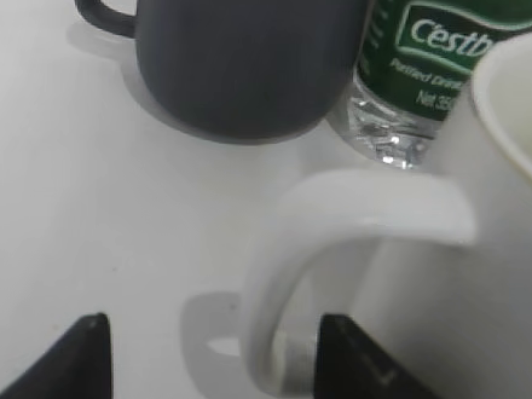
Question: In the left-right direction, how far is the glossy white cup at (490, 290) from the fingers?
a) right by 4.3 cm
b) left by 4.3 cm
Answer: a) right by 4.3 cm

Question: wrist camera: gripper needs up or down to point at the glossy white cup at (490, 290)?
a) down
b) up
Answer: b) up

